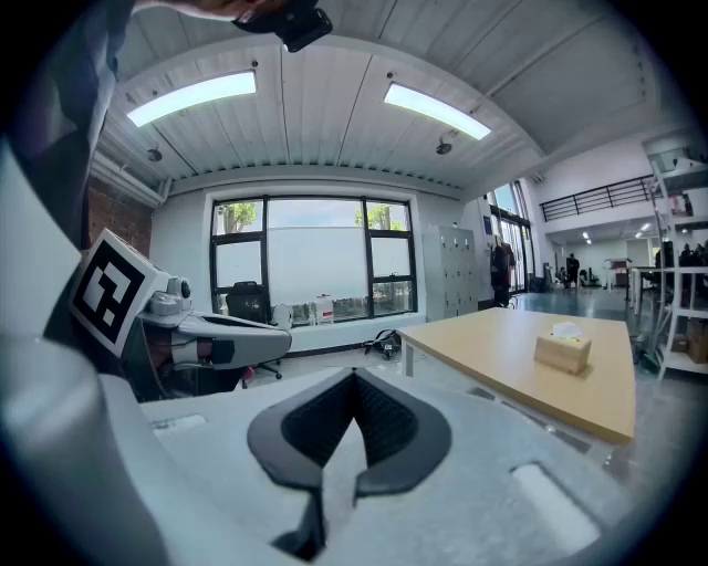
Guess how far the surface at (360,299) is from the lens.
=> Estimated at 2.73 metres.
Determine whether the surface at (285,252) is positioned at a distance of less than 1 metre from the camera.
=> No.
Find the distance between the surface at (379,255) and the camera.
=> Looks like 2.80 metres.
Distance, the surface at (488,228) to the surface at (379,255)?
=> Estimated: 2.82 metres.
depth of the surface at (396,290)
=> It's about 2.94 metres away.
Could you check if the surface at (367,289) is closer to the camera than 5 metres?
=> Yes.
